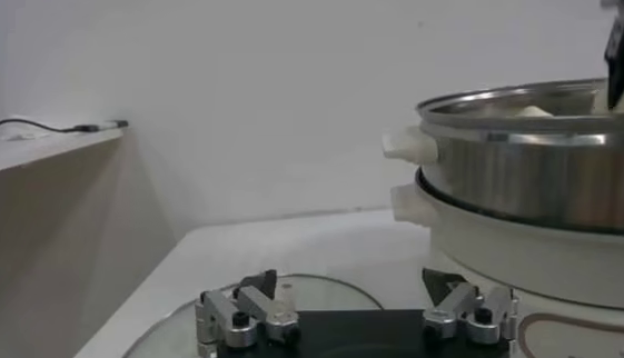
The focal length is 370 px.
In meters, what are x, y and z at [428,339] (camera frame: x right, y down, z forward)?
(0.046, 0.063, 0.140)

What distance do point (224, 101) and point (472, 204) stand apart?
1.689 ft

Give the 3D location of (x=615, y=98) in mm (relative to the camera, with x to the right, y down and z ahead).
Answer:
(210, -56, 240)

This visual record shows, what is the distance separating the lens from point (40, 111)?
2.322ft

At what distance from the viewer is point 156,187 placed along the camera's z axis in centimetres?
73.1

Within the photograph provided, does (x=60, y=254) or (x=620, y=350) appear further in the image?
(x=60, y=254)

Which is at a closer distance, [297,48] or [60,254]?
[297,48]

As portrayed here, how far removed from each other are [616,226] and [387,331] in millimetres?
169

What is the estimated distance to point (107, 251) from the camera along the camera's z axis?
77.7cm

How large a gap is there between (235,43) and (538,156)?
0.55 m

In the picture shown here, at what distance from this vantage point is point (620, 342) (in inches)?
8.94

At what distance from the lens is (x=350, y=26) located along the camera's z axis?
623mm

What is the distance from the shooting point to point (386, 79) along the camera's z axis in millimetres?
643

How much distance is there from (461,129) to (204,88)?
52.2cm

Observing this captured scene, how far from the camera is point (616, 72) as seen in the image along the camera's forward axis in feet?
0.76

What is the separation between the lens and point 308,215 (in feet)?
2.36

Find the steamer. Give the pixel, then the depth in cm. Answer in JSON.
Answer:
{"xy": [551, 182], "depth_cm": 22.3}

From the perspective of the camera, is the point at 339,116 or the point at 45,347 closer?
the point at 339,116
